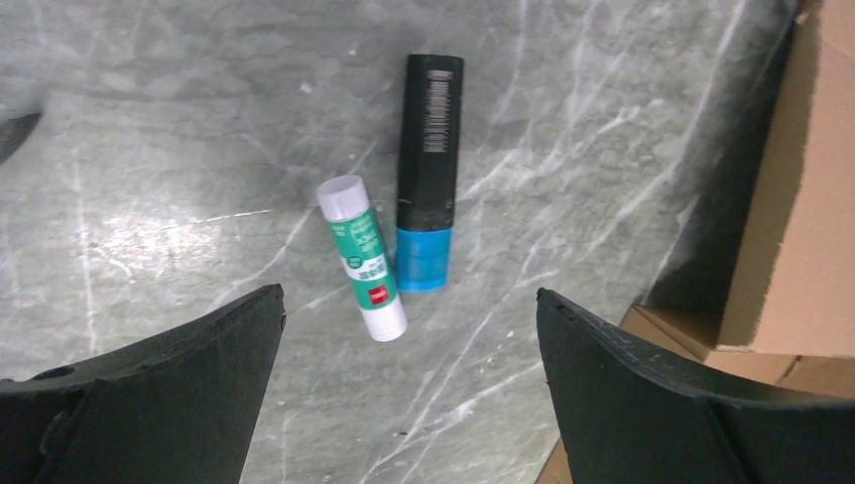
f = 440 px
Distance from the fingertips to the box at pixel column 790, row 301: 26.0 centimeters.
